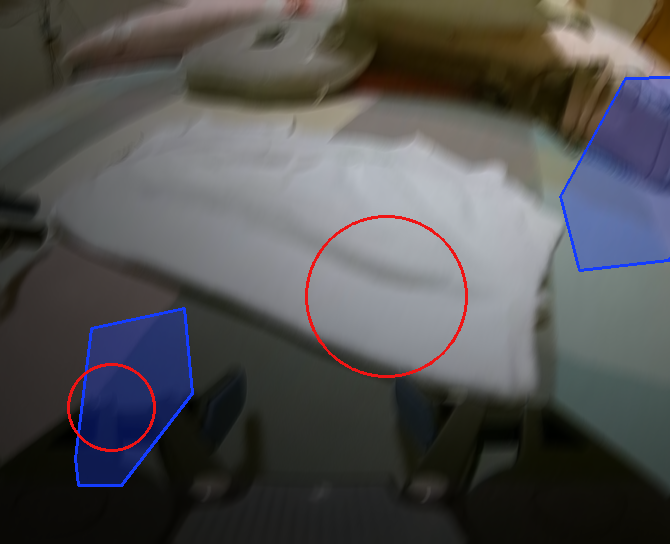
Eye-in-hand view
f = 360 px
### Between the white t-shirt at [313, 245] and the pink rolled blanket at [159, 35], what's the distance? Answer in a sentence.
The distance of the white t-shirt at [313, 245] from the pink rolled blanket at [159, 35] is about 37.1 in.

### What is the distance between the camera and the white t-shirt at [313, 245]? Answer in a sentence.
The white t-shirt at [313, 245] has a depth from the camera of 10.1 in.

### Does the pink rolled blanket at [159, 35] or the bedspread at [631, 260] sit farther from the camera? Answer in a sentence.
Between the pink rolled blanket at [159, 35] and the bedspread at [631, 260], the one lying at greater depth is the pink rolled blanket.

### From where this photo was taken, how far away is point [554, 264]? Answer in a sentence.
Seen from the camera, point [554, 264] lies at a depth of 10.1 in.

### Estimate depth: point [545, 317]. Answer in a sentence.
Relative to the camera, point [545, 317] sits at a depth of 8.6 in.

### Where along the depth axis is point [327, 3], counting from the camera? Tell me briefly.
The distance between the lens and point [327, 3] is 24.1 in.

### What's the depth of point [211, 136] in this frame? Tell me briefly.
The camera sees point [211, 136] at a depth of 16.3 in.

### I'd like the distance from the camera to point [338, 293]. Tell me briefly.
Point [338, 293] has a depth from the camera of 8.9 in.

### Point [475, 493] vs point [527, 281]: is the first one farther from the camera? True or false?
false

